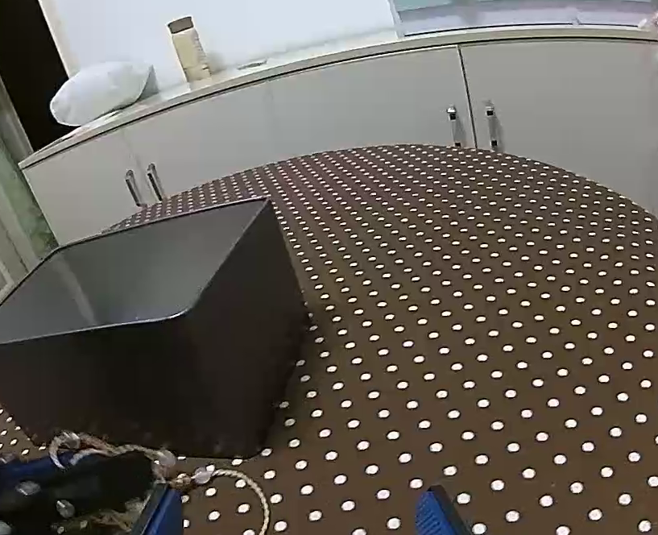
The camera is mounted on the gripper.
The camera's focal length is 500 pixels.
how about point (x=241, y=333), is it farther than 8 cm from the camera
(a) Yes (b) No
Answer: (a) Yes
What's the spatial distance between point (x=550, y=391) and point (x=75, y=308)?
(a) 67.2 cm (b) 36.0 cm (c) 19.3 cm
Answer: (c) 19.3 cm
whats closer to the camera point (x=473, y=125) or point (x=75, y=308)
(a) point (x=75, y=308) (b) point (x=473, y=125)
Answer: (a) point (x=75, y=308)
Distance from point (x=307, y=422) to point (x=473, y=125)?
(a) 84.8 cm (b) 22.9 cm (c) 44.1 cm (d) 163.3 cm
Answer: (a) 84.8 cm
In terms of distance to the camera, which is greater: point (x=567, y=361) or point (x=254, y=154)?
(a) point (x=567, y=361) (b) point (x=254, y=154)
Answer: (b) point (x=254, y=154)
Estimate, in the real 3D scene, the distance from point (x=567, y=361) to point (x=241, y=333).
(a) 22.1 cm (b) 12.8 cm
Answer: (b) 12.8 cm
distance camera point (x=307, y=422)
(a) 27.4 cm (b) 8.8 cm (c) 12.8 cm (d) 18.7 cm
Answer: (d) 18.7 cm
